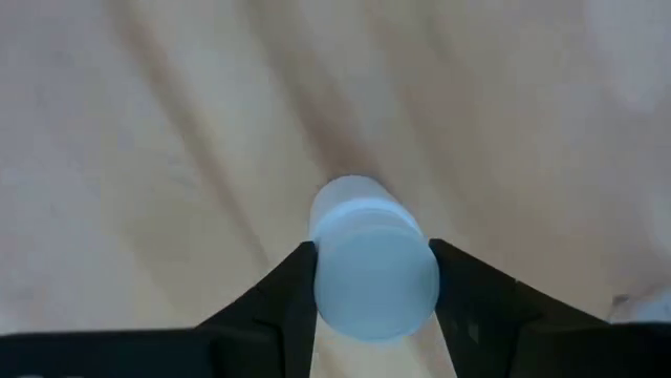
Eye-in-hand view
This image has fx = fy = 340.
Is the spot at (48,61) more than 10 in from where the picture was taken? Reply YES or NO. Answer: NO
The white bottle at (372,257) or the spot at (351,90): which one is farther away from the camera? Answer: Given the white bottle at (372,257) and the spot at (351,90), the farther one from the lens is the spot at (351,90).
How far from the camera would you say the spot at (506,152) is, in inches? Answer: Looking through the camera, the spot at (506,152) is about 6.4 in away.
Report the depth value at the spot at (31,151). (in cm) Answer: Looking through the camera, the spot at (31,151) is about 14.2 cm away.
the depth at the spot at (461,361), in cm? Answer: The spot at (461,361) is at a depth of 8.1 cm.
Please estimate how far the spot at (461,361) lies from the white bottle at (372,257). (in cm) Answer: The real-world distance between the spot at (461,361) and the white bottle at (372,257) is approximately 3.2 cm.
